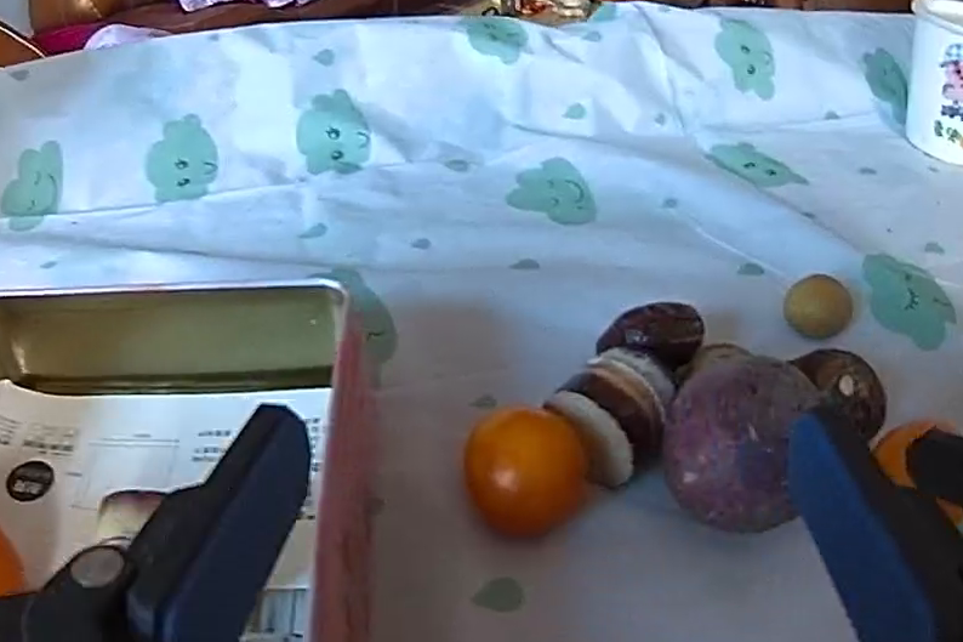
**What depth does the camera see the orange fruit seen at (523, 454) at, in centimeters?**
Somewhere near 19.0 cm.

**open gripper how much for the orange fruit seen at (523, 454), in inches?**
1.3 in, roughly.

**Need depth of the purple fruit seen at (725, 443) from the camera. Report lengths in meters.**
It's roughly 0.182 m from the lens.

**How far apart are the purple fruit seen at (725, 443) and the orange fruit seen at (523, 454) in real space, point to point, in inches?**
2.1 in

